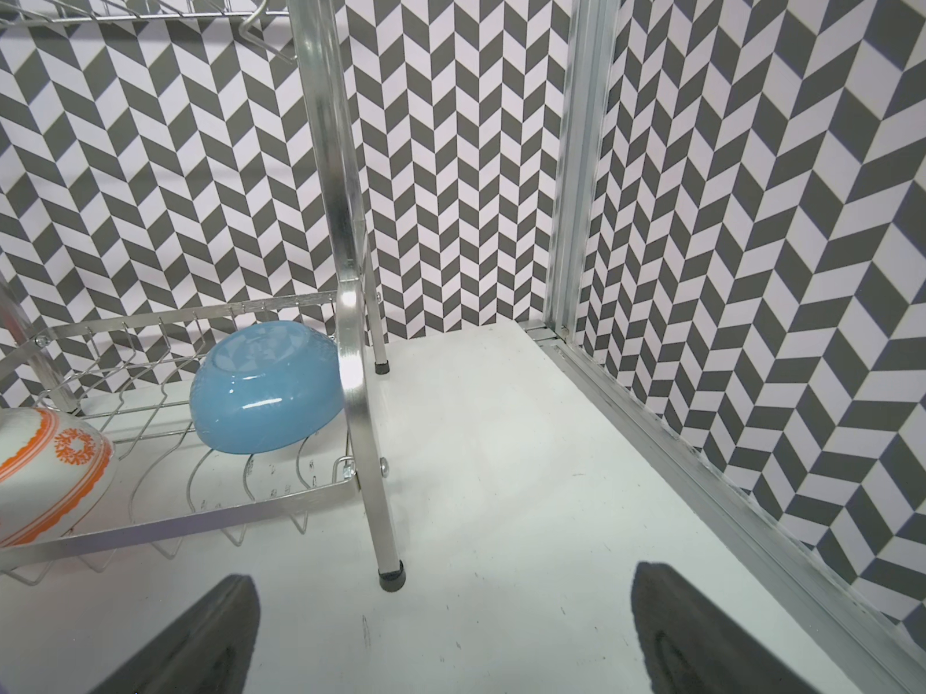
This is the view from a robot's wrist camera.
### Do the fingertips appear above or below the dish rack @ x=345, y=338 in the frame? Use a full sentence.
The fingertips appear below the dish rack @ x=345, y=338 in the frame.

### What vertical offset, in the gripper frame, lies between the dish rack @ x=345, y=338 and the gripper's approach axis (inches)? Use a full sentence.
In the tool frame, the dish rack @ x=345, y=338's up/down displacement from the approach line is 0.7 in up.

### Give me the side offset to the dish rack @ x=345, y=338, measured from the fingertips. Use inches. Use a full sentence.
The off-center distance of the dish rack @ x=345, y=338 from the gripper centerline is 1.4 in to the left.

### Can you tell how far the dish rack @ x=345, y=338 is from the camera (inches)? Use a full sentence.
The estimated depth of the dish rack @ x=345, y=338 from the camera is 7.0 in.

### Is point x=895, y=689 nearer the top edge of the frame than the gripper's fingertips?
No.

